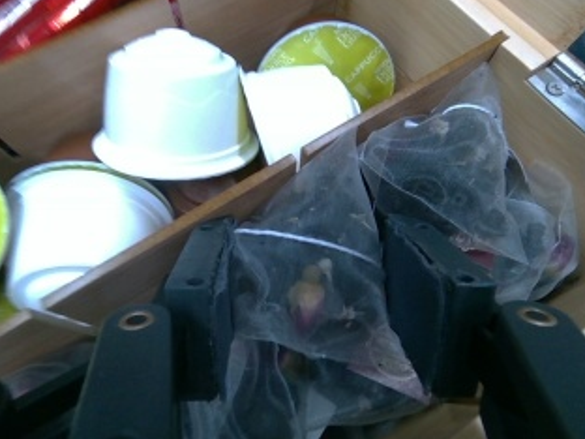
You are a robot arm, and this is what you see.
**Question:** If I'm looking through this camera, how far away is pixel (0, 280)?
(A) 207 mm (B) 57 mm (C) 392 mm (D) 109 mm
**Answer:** D

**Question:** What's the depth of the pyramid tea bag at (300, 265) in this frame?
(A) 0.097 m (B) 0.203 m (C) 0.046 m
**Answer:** A

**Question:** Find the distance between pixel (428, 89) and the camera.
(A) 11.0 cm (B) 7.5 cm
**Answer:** A

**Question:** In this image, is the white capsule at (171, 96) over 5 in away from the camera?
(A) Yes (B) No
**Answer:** B

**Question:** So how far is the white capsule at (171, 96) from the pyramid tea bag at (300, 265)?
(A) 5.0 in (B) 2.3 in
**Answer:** B

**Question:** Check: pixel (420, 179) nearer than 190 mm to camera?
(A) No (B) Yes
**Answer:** B

